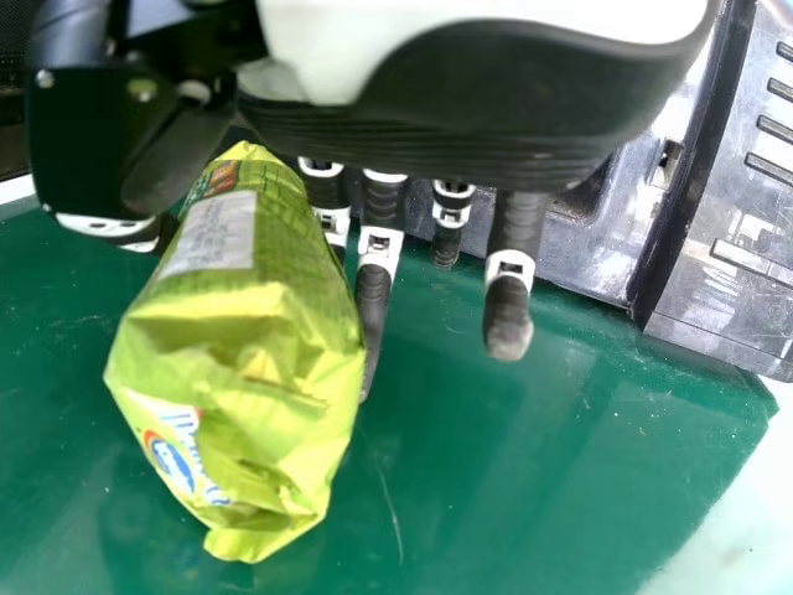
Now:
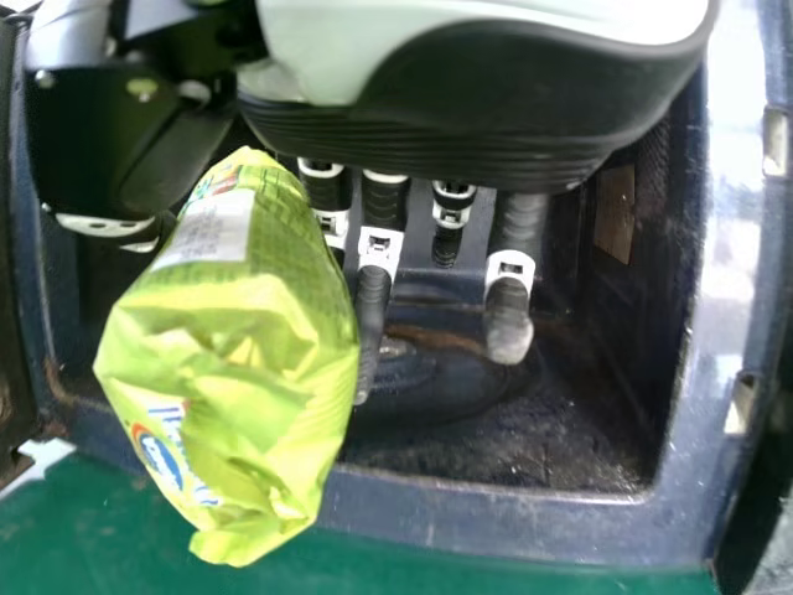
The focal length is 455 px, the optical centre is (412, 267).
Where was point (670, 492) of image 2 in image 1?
[607, 219]
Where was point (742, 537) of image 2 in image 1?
[660, 270]
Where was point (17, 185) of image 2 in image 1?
out of view
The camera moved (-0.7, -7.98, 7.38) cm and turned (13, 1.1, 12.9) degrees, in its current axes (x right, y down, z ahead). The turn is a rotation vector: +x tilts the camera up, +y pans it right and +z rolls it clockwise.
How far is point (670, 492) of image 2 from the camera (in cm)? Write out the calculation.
Same point in image 1: (607, 219)
Lens distortion: too large to triangulate
Depth ≈ 13.9 cm
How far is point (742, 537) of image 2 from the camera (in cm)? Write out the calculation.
Same point in image 1: (660, 270)
Lens distortion: too large to triangulate
Depth ≈ 12.0 cm
